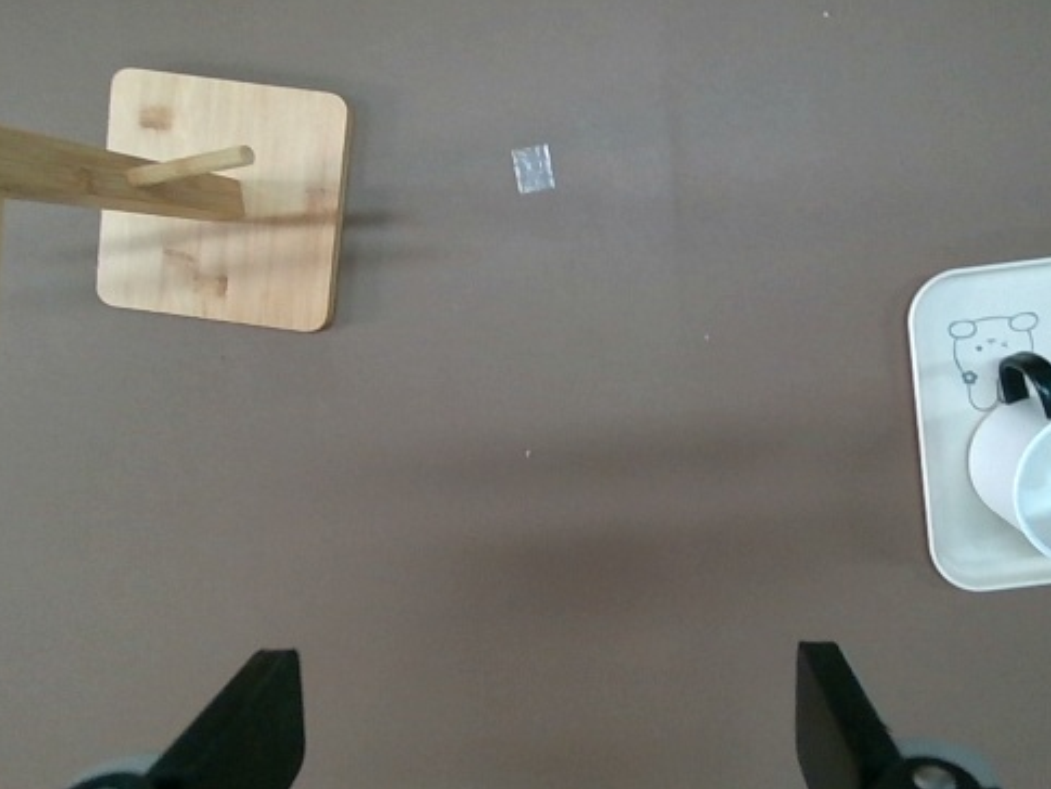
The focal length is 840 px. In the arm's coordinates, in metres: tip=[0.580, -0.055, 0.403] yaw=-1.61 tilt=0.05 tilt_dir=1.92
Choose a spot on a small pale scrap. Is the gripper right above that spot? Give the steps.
Small pale scrap: pixel (529, 159)
Going straight down, the gripper lands at: (619, 375)
Error right in the image: about -0.057 m
Error up in the image: about 0.146 m
Image right, in the arm's axes = (cos(yaw), sin(yaw)) = (cos(-1.61), sin(-1.61)) = (-0.039, -0.999)
Image up, in the arm's axes = (-sin(yaw), cos(yaw)) = (0.999, -0.039)
Move = error right * image right + error up * image up = -0.057 * (-0.039, -0.999) + 0.146 * (0.999, -0.039) = (0.148, 0.051) m
New position = tip + move = (0.580, -0.055) + (0.148, 0.051) = (0.728, -0.004) m
Distance to move = sqrt(0.148^2 + 0.051^2) = 0.157 m
Lined up (within 0.02 m)? 0.157 >= 0.02, so no
